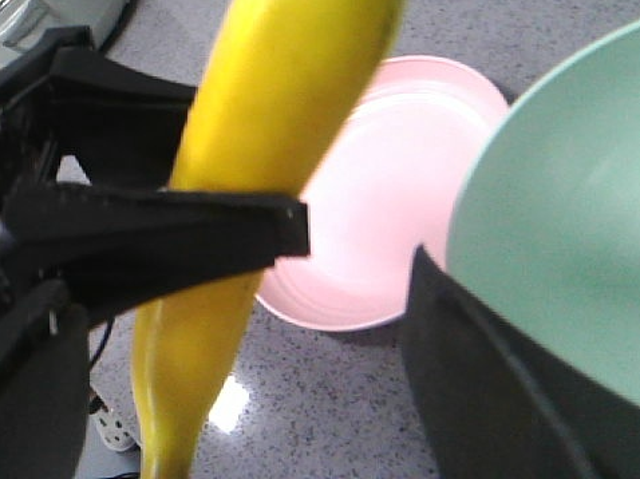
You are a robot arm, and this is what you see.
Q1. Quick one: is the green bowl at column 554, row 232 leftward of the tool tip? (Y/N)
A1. N

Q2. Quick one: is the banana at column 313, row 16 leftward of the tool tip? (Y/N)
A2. N

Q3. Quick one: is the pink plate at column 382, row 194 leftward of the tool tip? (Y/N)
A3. N

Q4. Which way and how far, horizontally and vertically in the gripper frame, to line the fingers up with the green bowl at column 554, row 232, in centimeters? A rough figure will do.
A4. right 14 and down 7

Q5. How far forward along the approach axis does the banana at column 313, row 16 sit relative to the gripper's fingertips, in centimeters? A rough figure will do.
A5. 4

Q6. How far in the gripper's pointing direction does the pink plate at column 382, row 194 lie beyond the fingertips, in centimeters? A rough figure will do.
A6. 30

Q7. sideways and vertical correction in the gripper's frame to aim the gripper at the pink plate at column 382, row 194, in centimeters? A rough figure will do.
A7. right 10 and down 11

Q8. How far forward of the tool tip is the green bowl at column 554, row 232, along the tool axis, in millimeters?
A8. 165

